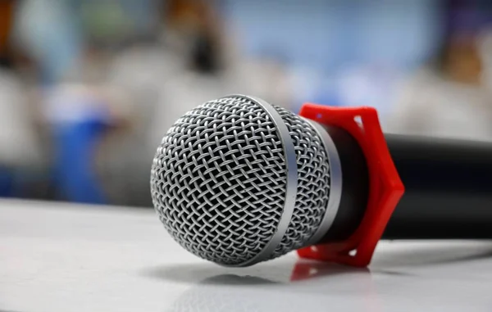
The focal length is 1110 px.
Tell me which of pixel column 417, row 145 and the chrome ring band at column 289, row 182 sits nearer to the lens.
Of the two, pixel column 417, row 145 and the chrome ring band at column 289, row 182, the one nearest the camera is the chrome ring band at column 289, row 182.
Please tell me the depth of the red rubber holder at column 378, row 183 as seen from the camera.
The red rubber holder at column 378, row 183 has a depth from the camera of 36.9 centimeters.
Is pixel column 488, row 176 further back in the scene than pixel column 235, row 127? (Y/N)
Y
I'd like to know the distance between the chrome ring band at column 289, row 182 and pixel column 488, row 176.
The estimated distance from pixel column 488, row 176 to the chrome ring band at column 289, row 182 is 10.7 centimeters.
Depth of the microphone mesh head at column 238, row 181 from the viewer?
The camera's distance to the microphone mesh head at column 238, row 181 comes out to 32.7 centimeters.
